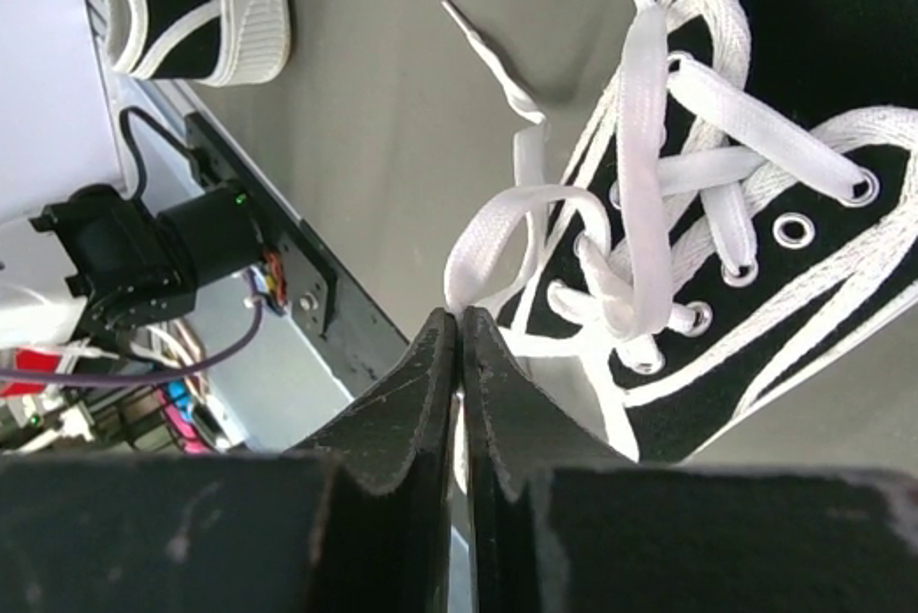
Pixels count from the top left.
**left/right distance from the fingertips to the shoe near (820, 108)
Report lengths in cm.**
Right by 7.3 centimeters

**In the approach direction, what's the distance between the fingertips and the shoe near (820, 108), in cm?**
Roughly 2.7 centimeters

